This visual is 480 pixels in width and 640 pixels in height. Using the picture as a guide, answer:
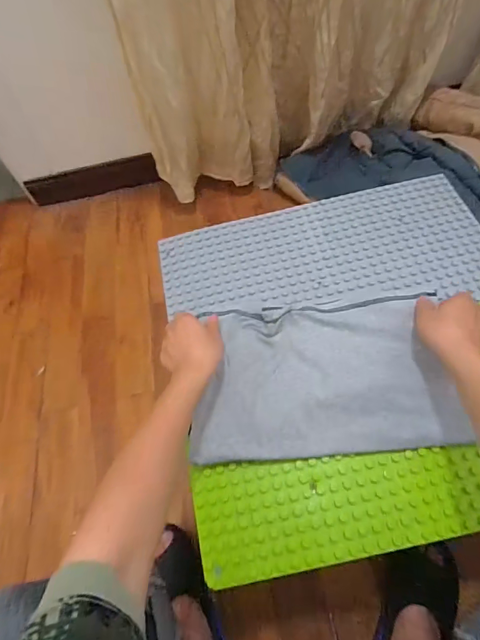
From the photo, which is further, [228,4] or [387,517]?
[228,4]

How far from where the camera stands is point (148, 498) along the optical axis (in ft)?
1.05

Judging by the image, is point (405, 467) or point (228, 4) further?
point (228, 4)

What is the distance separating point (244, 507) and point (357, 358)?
22.9cm

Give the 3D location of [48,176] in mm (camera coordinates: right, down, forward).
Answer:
(-547, -409, 1059)

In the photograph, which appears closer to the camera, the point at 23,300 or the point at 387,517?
the point at 387,517

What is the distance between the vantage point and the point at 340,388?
485 millimetres

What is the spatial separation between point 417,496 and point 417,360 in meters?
0.16

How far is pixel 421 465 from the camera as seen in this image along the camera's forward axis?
17.94 inches

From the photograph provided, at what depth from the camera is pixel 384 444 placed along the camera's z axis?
0.47 m

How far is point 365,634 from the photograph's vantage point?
62.3 centimetres

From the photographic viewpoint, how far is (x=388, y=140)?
99.2 centimetres

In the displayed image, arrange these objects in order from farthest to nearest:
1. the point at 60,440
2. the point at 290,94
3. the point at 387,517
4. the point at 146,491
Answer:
the point at 290,94, the point at 60,440, the point at 387,517, the point at 146,491

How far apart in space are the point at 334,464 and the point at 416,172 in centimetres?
74.7

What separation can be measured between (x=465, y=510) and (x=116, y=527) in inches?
14.52

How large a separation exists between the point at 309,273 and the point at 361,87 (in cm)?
69.8

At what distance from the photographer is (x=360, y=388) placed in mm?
481

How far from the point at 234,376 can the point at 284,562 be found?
21.6 cm

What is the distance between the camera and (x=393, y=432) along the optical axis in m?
0.47

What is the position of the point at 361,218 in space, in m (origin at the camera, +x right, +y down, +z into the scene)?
(0.197, -0.166, 0.628)

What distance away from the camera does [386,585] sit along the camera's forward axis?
64.6 cm

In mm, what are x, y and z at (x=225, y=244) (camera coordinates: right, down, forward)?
(-25, -126, 635)

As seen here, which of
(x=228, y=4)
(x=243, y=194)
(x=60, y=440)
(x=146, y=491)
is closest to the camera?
(x=146, y=491)
